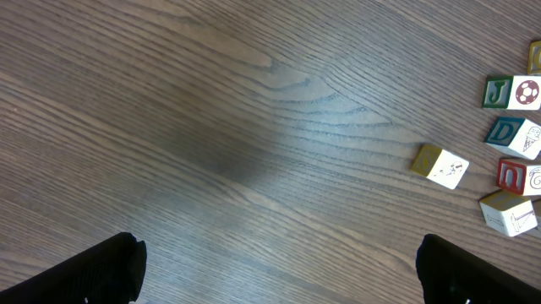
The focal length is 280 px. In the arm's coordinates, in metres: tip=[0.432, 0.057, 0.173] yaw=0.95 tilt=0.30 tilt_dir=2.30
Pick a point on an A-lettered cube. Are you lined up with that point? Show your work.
A-lettered cube: at (505, 207)
Spot straight below the gripper: (257, 156)
Gap right in the image ~ 0.243 m
Gap up in the image ~ -0.044 m
Image right, in the arm's axes = (cos(yaw), sin(yaw)) = (cos(0.95), sin(0.95)) = (0.582, 0.813)
Image up, in the arm's axes = (-sin(yaw), cos(yaw)) = (-0.813, 0.582)
Move = gap right * image right + gap up * image up = 0.243 * (0.582, 0.813) + (-0.044) * (-0.813, 0.582) = (0.177, 0.172) m
Goal = tip + move = (0.432, 0.057) + (0.177, 0.172) = (0.609, 0.229) m
Length of the move = sqrt(0.177**2 + 0.172**2) = 0.247 m
Lined up (within 0.02 m)? 0.247 >= 0.02, so no
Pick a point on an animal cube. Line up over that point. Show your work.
Animal cube: at (438, 165)
Spot straight below the gripper: (257, 156)
Gap right in the image ~ 0.165 m
Gap up in the image ~ -0.001 m
Image right, in the arm's axes = (cos(yaw), sin(yaw)) = (cos(0.95), sin(0.95)) = (0.582, 0.813)
Image up, in the arm's axes = (-sin(yaw), cos(yaw)) = (-0.813, 0.582)
Move = gap right * image right + gap up * image up = 0.165 * (0.582, 0.813) + (-0.001) * (-0.813, 0.582) = (0.097, 0.134) m
Goal = tip + move = (0.432, 0.057) + (0.097, 0.134) = (0.529, 0.191) m
Length of the move = sqrt(0.097**2 + 0.134**2) = 0.165 m
Lined up already (within 0.02 m)? 0.165 >= 0.02, so no
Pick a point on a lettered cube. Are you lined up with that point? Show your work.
Lettered cube: at (519, 171)
Spot straight below the gripper: (257, 156)
Gap right in the image ~ 0.254 m
Gap up in the image ~ -0.009 m
Image right, in the arm's axes = (cos(yaw), sin(yaw)) = (cos(0.95), sin(0.95)) = (0.582, 0.813)
Image up, in the arm's axes = (-sin(yaw), cos(yaw)) = (-0.813, 0.582)
Move = gap right * image right + gap up * image up = 0.254 * (0.582, 0.813) + (-0.009) * (-0.813, 0.582) = (0.155, 0.201) m
Goal = tip + move = (0.432, 0.057) + (0.155, 0.201) = (0.587, 0.258) m
Length of the move = sqrt(0.155**2 + 0.201**2) = 0.254 m
Lined up (within 0.02 m)? 0.254 >= 0.02, so no
